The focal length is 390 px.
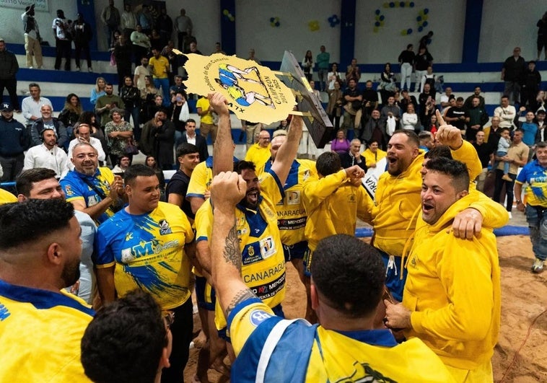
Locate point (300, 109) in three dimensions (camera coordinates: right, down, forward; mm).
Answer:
(182, -553, 2613)

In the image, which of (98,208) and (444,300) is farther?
(98,208)

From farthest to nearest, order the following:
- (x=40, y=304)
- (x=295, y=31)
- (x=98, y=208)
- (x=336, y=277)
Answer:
(x=295, y=31), (x=98, y=208), (x=40, y=304), (x=336, y=277)

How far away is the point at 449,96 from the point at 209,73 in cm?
1273

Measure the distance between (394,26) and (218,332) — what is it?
17820 mm

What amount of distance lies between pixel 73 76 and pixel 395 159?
1231cm

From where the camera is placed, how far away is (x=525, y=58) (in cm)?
1652

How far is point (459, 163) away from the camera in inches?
94.0

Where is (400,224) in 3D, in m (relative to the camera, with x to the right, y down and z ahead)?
(1.18, 0.31, 3.60)

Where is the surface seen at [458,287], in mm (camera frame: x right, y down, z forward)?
(929, 482, 1951)

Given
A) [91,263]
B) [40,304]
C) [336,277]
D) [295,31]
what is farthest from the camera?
[295,31]

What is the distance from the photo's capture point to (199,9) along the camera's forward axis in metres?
16.4

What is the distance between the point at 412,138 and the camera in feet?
12.0

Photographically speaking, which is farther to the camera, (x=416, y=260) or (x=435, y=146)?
(x=435, y=146)

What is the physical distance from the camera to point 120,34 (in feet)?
41.8

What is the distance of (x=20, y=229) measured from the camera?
1.65m

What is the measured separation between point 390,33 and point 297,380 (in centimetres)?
1889

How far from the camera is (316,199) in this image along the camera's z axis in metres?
4.16

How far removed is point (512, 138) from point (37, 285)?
1196 centimetres

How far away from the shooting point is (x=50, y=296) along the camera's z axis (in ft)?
5.23

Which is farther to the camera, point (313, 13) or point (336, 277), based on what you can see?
point (313, 13)

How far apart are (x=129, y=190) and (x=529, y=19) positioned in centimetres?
1928

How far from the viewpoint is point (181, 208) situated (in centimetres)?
435
